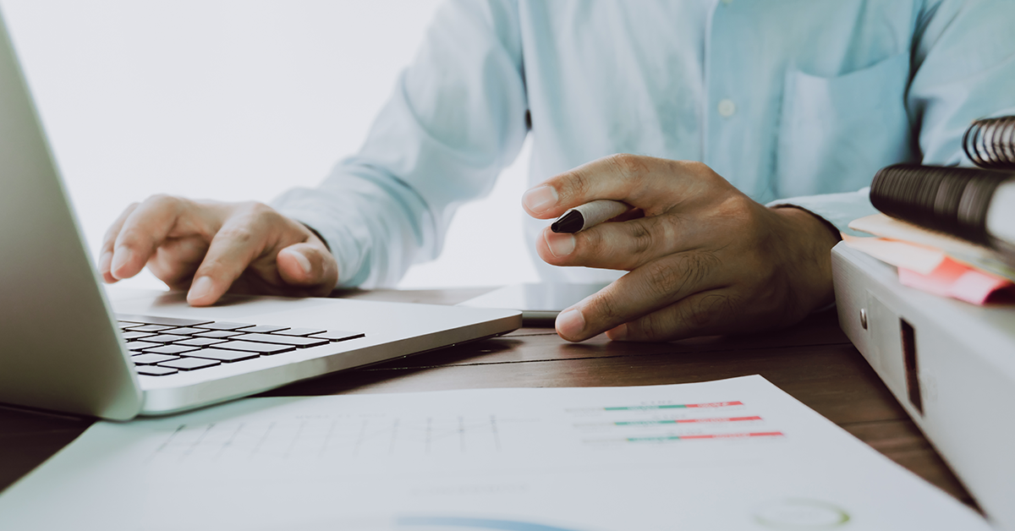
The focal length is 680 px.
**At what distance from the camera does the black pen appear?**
around 39.6 centimeters

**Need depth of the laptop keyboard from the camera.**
around 36.2 centimeters

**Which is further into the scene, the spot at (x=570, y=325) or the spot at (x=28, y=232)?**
the spot at (x=570, y=325)

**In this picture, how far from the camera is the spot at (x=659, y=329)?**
around 43.4 centimeters

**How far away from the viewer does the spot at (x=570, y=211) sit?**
around 38.8 centimeters

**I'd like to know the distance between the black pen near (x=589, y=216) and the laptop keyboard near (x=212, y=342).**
around 21.9 centimeters

